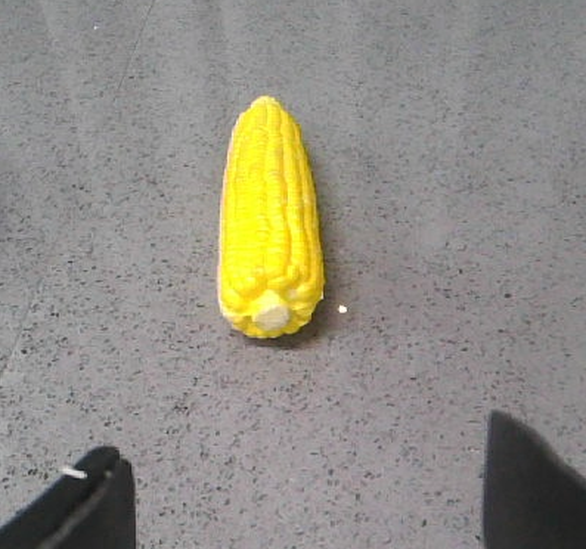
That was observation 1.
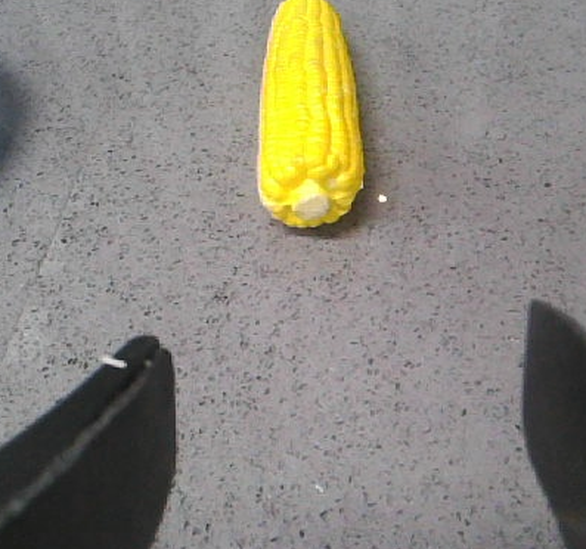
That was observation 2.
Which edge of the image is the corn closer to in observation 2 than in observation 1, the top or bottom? top
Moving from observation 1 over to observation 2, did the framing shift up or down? down
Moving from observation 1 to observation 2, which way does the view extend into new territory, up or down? down
